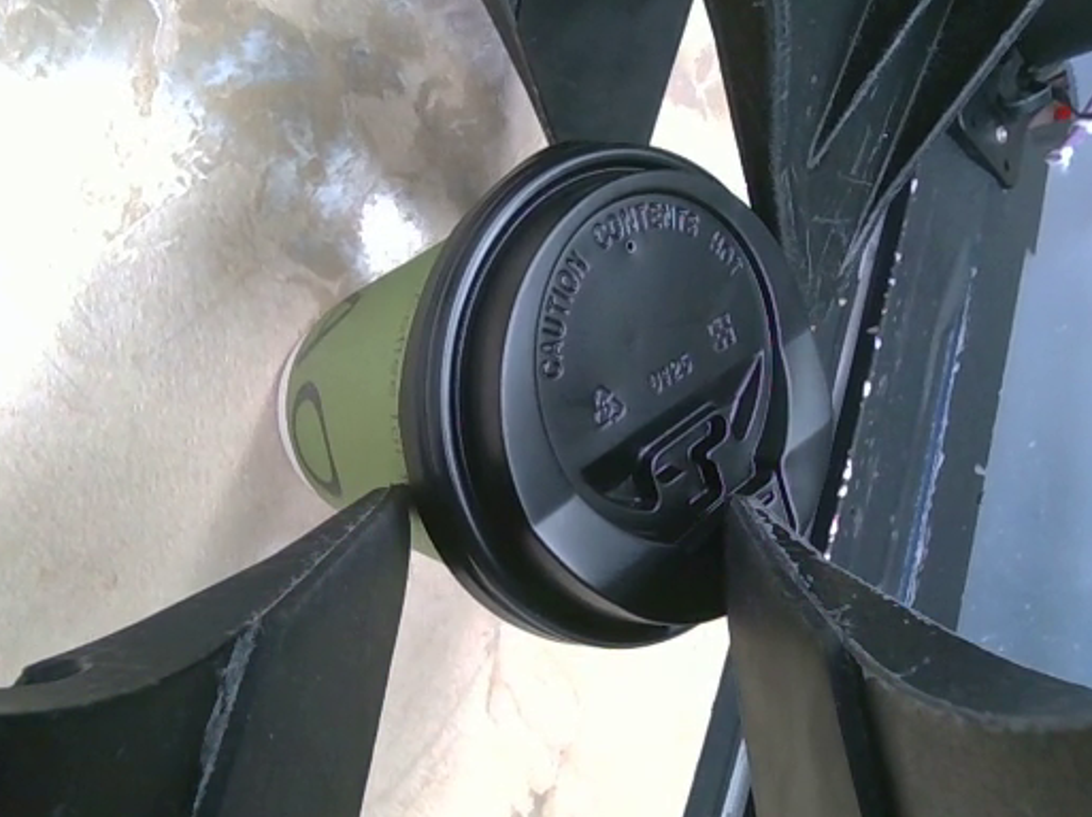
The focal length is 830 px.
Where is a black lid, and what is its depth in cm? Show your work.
Pixel: (616, 375)
Endpoints: (615, 149), (615, 643)
Apparent span = 643 - 149 = 494 px
True span: about 8.4 cm
Distance = focal length * true span / apparent span = 830 * 8.4 / 494 = 14.1 cm
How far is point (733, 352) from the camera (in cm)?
14.8
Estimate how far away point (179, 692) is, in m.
0.07
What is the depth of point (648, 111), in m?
0.23
